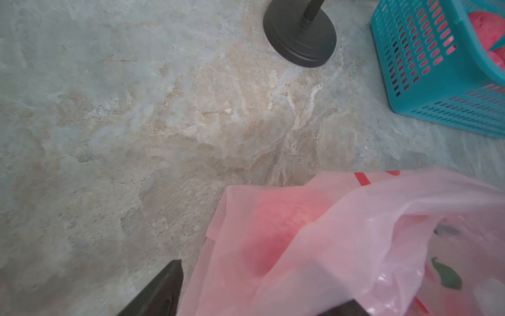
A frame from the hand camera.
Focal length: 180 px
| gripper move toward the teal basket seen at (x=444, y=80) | right by 22.6 cm, up by 7.7 cm, forward by 15.7 cm |
